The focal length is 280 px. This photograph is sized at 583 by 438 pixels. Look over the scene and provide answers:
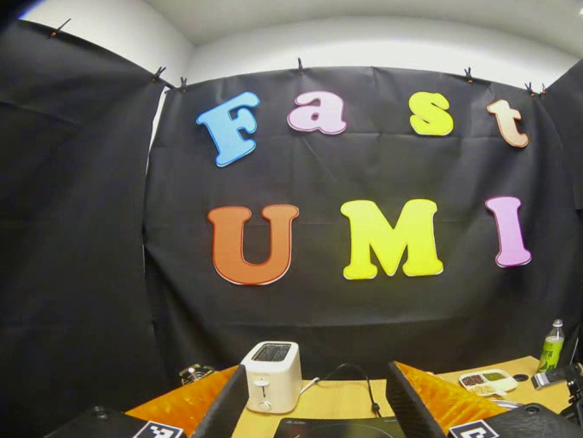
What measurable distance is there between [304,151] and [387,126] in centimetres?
34.9

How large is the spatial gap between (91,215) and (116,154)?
0.925ft

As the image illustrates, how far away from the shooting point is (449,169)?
899mm

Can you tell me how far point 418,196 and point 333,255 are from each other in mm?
386

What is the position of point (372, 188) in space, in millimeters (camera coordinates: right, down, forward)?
(278, -125, 923)

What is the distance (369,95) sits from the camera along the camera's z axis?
100.8 cm

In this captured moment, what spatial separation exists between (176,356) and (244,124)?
1018 mm

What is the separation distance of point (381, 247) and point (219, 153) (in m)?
0.71

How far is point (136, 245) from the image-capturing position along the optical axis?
0.87 metres

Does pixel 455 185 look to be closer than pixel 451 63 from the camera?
Yes

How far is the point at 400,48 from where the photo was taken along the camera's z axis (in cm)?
128.2

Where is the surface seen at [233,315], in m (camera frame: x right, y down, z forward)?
(-0.196, 0.349, 0.833)

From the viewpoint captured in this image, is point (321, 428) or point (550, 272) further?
point (550, 272)

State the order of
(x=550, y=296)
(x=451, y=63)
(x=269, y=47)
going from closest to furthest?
(x=550, y=296) → (x=451, y=63) → (x=269, y=47)

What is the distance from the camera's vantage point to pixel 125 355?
2.183 ft

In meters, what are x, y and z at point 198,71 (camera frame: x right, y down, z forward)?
(-0.730, -1.274, 1.720)

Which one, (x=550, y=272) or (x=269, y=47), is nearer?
(x=550, y=272)

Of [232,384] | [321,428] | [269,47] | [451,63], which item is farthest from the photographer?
[269,47]

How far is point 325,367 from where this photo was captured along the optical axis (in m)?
0.76

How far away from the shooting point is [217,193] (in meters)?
0.95

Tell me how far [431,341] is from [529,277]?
0.46 m

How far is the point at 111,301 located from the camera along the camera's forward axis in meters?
0.71

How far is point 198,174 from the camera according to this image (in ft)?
3.21
